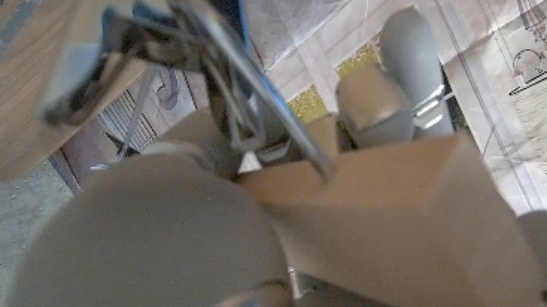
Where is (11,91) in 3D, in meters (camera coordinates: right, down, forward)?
(-0.367, -0.077, 0.567)

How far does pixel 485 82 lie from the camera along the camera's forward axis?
0.396 meters

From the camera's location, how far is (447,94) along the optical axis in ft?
1.384

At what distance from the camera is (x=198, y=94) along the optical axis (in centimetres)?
70.0

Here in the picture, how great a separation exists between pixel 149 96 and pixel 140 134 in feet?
0.293

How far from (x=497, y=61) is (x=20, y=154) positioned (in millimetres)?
912

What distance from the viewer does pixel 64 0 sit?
439 millimetres

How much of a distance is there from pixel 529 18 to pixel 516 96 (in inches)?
3.32

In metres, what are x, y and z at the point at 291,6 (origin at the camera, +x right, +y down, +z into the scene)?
(0.035, -0.214, 0.557)

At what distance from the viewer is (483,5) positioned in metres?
0.393

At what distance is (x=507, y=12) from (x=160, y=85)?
0.629 meters

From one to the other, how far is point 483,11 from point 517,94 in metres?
0.106

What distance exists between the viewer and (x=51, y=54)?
0.524 m

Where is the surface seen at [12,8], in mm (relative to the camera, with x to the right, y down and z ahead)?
(-264, -136, 417)

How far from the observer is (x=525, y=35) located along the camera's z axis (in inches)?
14.50

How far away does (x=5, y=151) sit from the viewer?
2.497 feet

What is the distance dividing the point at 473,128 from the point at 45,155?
92.5 centimetres

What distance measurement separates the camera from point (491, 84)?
39.1cm

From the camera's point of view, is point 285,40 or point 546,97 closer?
point 546,97
